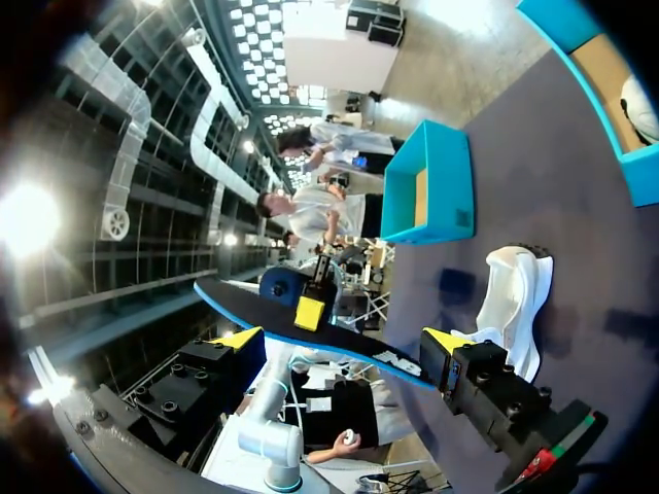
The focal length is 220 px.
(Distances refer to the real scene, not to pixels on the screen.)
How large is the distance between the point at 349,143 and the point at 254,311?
1.306m

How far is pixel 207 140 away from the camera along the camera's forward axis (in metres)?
4.426

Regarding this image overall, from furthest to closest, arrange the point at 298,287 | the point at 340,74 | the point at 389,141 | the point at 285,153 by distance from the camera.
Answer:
the point at 340,74 > the point at 285,153 > the point at 389,141 > the point at 298,287

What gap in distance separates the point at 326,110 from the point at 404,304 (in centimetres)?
714.2

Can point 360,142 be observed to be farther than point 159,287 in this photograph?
No

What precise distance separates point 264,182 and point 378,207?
6.762 metres

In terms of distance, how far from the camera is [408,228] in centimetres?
82.3

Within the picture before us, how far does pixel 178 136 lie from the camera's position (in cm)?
333.6

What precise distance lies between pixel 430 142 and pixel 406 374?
0.501m

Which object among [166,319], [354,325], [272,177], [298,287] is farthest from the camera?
[272,177]

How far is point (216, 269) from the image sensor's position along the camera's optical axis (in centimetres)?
612.5

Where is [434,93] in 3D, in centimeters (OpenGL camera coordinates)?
(116.0, 206.5, -205.7)

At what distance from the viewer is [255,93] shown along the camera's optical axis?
5.219 metres

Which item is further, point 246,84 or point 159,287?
point 246,84

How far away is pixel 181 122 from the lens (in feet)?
10.749

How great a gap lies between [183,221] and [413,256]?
569.8 centimetres

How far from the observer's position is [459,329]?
1.537 ft

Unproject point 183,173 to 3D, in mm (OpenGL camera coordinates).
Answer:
(-3912, 1948, -3971)

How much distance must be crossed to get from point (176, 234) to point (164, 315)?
2.007m

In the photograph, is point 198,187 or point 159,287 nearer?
point 159,287

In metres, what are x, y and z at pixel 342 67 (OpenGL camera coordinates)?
(-0.043, 4.855, -4.126)

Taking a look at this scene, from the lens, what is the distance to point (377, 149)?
126.9cm

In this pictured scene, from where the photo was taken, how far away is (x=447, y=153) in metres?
0.462
